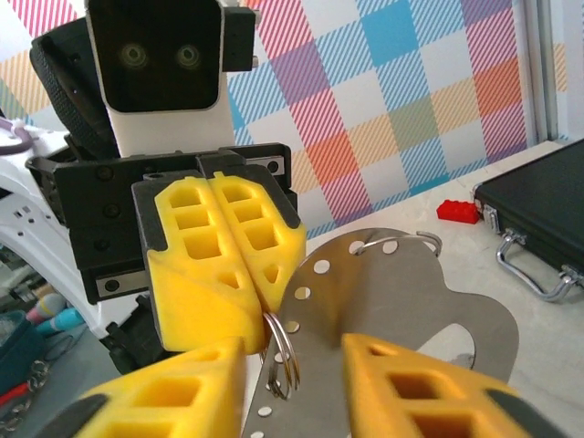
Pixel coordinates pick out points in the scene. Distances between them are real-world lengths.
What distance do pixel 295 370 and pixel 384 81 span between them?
0.676 m

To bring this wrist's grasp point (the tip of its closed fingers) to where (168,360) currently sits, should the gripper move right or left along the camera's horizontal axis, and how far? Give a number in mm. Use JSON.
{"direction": "left", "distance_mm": 27}

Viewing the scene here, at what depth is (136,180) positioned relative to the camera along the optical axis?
0.141 m

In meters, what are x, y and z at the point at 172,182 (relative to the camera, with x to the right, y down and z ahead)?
(-0.041, -0.014, 0.127)

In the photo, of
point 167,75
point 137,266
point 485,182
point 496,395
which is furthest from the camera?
point 485,182

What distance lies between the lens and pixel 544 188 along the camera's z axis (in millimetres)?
468

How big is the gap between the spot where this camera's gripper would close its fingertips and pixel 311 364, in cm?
0.5

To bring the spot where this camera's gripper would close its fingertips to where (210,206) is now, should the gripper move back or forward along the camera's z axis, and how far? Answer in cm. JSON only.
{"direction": "forward", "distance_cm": 2.5}

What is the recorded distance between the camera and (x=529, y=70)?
676mm

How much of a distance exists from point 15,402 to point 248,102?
683 mm

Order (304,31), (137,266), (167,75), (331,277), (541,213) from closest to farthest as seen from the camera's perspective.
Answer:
(331,277) → (167,75) → (137,266) → (541,213) → (304,31)

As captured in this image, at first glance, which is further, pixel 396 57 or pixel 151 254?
pixel 396 57

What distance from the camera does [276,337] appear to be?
0.300 ft

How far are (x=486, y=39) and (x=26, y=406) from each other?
105.5cm

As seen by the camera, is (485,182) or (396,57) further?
(396,57)

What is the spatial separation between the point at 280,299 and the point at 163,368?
34 millimetres

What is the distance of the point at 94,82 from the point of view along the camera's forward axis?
0.606ft

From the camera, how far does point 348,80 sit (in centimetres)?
66.5

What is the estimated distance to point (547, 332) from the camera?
37.4 centimetres

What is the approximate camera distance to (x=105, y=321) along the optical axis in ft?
1.402

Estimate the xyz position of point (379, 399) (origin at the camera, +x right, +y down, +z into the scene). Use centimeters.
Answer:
(1.6, 3.1, 6.1)

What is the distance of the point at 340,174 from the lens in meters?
0.742

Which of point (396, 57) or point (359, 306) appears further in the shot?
point (396, 57)

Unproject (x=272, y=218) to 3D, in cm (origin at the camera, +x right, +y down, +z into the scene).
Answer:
(-0.5, -0.1, 12.0)

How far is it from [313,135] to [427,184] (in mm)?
276

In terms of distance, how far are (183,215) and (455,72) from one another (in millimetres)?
721

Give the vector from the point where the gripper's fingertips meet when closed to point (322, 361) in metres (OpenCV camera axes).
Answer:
(0.008, 0.002, 0.001)
